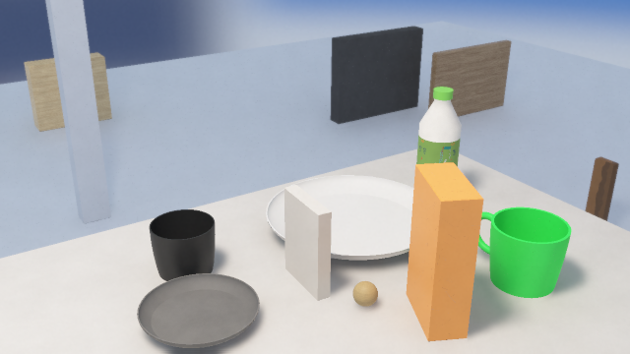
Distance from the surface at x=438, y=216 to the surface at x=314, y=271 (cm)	19.8cm
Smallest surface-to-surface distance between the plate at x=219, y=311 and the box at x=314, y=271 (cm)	7.1cm
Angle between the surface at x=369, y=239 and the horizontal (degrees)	0 deg
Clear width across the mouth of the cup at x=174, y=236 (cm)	8.2cm
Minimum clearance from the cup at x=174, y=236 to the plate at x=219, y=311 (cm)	0.8cm
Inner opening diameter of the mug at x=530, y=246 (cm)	9.1cm
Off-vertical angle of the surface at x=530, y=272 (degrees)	6 deg
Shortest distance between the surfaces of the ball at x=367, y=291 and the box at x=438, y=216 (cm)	4.1cm
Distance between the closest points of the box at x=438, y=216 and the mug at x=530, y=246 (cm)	6.6cm
